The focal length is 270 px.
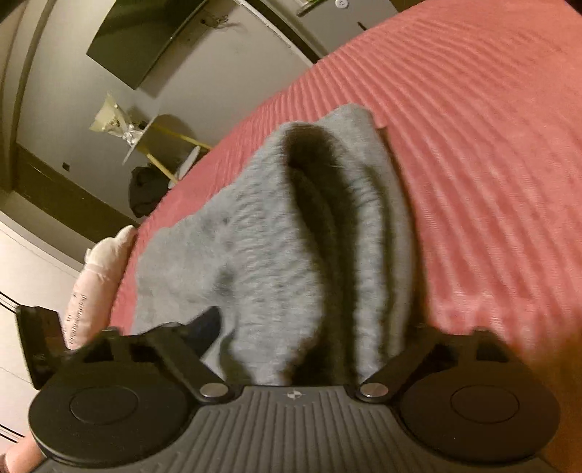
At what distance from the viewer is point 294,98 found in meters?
0.370

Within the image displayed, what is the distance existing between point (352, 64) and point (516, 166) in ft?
0.945

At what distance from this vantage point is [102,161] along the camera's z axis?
6.850ft

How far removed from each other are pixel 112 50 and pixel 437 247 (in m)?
2.189

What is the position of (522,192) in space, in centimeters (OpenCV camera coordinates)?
(13.3, -3.3, 11.4)

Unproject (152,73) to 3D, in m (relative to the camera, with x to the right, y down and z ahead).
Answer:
(-1.032, -1.291, 1.511)

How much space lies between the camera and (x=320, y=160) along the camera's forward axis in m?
0.144

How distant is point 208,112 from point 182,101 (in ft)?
0.750

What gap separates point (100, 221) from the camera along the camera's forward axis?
244.3 centimetres

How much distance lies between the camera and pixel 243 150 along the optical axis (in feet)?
1.301

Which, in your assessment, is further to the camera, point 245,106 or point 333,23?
point 245,106

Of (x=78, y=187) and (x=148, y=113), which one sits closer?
(x=148, y=113)

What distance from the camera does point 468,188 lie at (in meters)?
0.141

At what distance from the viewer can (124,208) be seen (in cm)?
261.7

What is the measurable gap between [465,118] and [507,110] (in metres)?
0.037

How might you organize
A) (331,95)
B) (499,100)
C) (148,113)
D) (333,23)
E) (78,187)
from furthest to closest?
1. (78,187)
2. (148,113)
3. (333,23)
4. (331,95)
5. (499,100)

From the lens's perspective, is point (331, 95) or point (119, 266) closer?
point (331, 95)

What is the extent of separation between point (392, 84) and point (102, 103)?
239.3 cm

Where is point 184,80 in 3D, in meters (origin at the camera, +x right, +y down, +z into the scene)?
(-0.778, -1.217, 1.591)

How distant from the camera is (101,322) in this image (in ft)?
1.909

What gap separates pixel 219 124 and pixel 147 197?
81.4cm

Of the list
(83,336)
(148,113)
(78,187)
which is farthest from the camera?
(78,187)

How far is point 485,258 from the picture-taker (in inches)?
4.68
